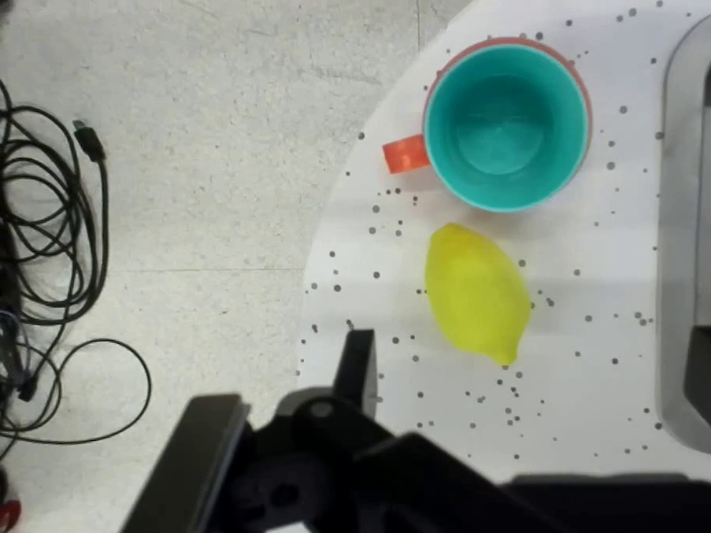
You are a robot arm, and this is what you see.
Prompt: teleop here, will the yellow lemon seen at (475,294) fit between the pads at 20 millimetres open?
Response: no

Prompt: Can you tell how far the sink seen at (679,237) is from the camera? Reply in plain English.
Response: The sink seen at (679,237) sits about 239 millimetres away.

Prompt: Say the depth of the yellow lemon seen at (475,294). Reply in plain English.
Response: About 221 millimetres from the camera.

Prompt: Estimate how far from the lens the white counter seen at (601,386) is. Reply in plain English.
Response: 258 millimetres or so.

